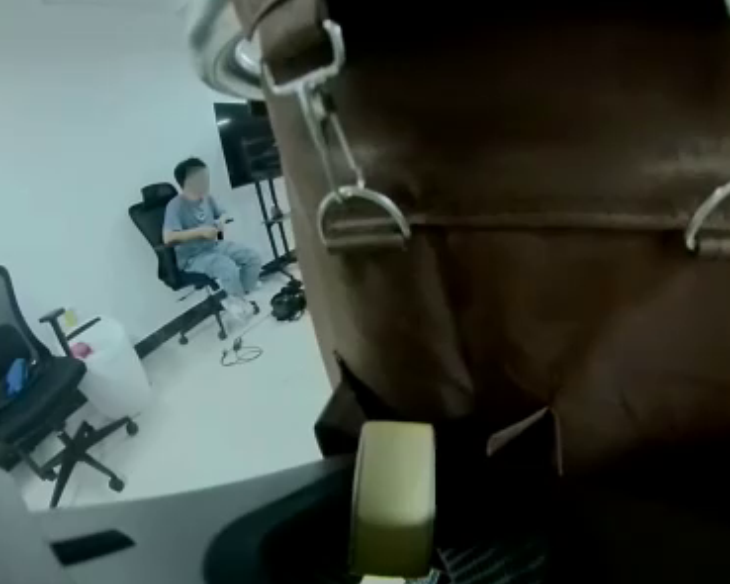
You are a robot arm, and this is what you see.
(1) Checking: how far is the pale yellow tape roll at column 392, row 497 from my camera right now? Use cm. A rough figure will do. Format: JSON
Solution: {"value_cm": 7}
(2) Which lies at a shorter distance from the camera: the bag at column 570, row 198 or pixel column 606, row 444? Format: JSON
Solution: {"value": "bag at column 570, row 198"}
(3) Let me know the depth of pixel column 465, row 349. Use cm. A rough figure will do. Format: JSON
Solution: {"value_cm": 12}
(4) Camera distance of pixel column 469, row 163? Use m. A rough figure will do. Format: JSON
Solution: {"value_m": 0.08}
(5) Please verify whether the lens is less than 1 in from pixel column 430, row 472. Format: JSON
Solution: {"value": false}
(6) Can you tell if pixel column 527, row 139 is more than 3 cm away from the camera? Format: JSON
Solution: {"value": true}
